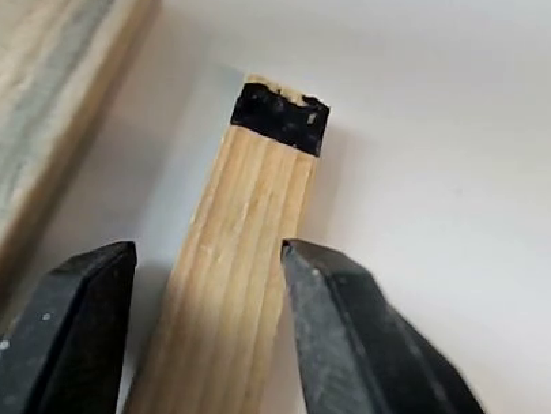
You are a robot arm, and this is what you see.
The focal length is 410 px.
Which is further off, the spot at pixel (36, 189) or the spot at pixel (87, 124)?
spot at pixel (87, 124)

I'd like the distance from the camera to the spot at pixel (46, 17). (in centimetres) Just the number.
9.7

does the camera sit more than 20cm from the spot at pixel (112, 317)
(Y/N)
N

Along the viewing direction, how far away is the spot at pixel (357, 206) in centimetres? Just the number.
12.8

I want to know how far the spot at pixel (71, 194) is from the camera. (in centimetres) Just the number.
10.2

